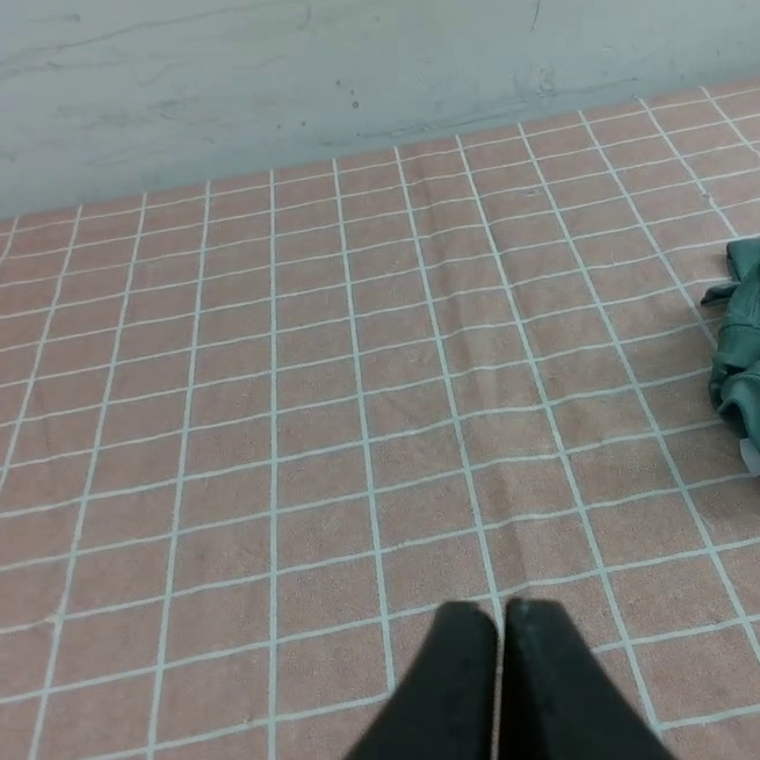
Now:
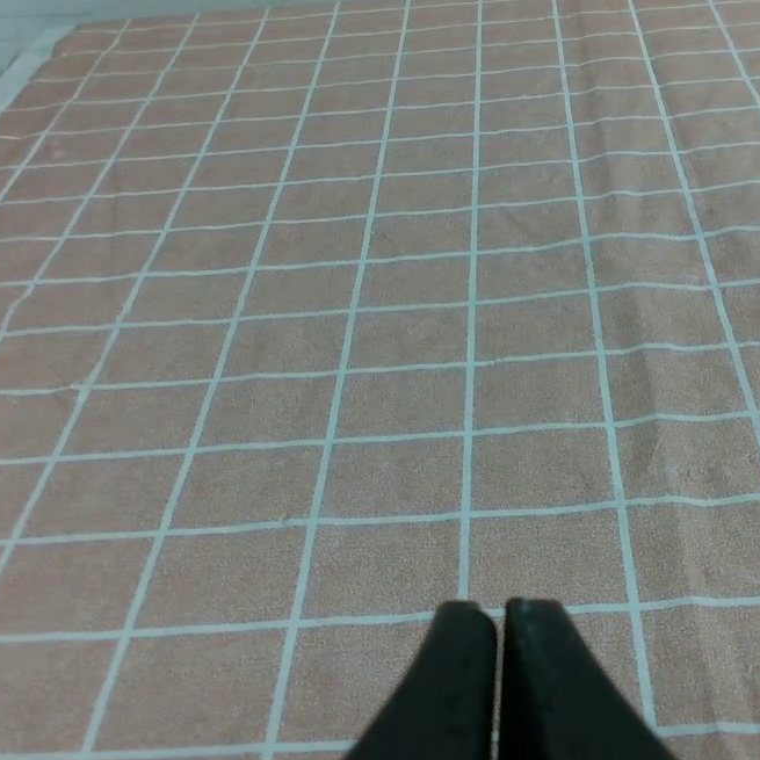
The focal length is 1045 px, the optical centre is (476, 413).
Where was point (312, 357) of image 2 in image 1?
[246, 563]
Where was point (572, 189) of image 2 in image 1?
[439, 368]
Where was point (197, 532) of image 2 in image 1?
[180, 743]
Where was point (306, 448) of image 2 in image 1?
[255, 651]
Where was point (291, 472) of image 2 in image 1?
[247, 676]
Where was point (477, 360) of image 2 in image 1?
[383, 547]
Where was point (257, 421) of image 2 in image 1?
[210, 632]
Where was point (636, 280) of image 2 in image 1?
[500, 455]
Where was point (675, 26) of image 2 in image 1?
[506, 187]
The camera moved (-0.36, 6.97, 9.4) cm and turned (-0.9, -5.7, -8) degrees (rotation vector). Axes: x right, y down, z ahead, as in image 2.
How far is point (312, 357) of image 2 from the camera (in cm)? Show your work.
Match in image 1: (246, 563)
Lens distortion: small
Corrected for the turn = (246, 563) rotated by (0.9, 5.7, 8) degrees = (336, 518)
Disparity in y = 518 - 357 = 161 px
Pixels from centre = 518 - 413 = 105 px
Depth = (focal length * move down - pixels from centre * move ahead) / disparity = (1045 * 6.97 - 105 * 9.4) / 161 = (7283.65 - 987) / 161 = 6296.65 / 161 = 39.1 cm
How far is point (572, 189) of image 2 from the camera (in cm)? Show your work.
Match in image 1: (439, 368)
Lens distortion: small
Corrected for the turn = (439, 368) rotated by (0.9, 5.7, 8) degrees = (551, 354)
Disparity in y = 354 - 189 = 165 px
Pixels from centre = 354 - 413 = -59 px
Depth = (focal length * move down - pixels from centre * move ahead) / disparity = (1045 * 6.97 - (-59) * 9.4) / 165 = (7283.65 - (-554.6)) / 165 = 7838.25 / 165 = 47.5 cm
